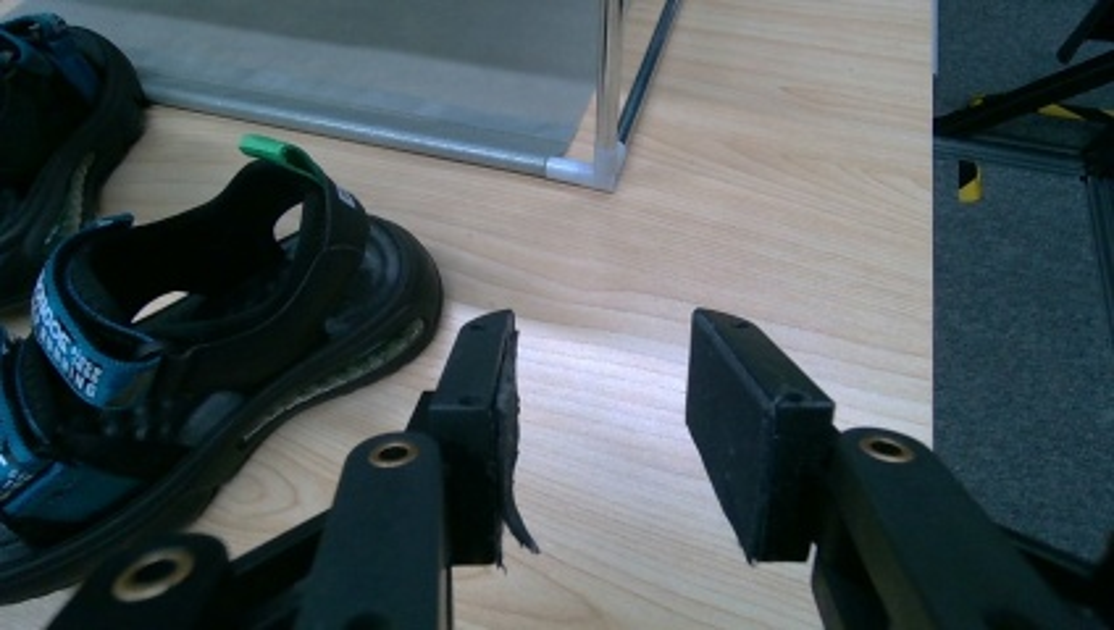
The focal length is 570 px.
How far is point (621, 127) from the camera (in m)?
0.302
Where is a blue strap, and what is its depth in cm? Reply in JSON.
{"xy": [109, 379], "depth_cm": 15.0}
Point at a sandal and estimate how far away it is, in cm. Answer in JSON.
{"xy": [145, 397], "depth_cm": 16.2}
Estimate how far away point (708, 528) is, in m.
0.199
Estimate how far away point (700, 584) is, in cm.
19.0
